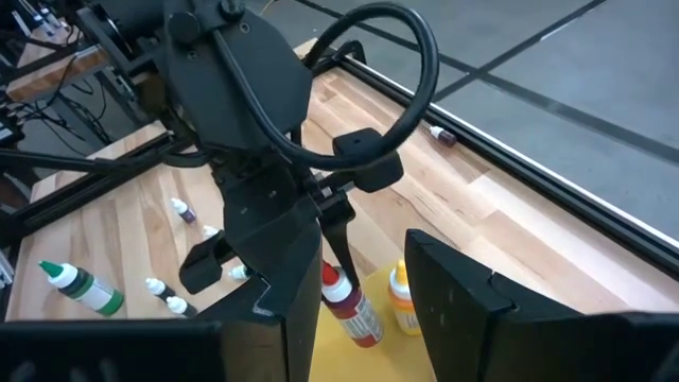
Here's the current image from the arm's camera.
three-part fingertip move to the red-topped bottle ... left 0.3cm / down 13.8cm / forward 14.4cm
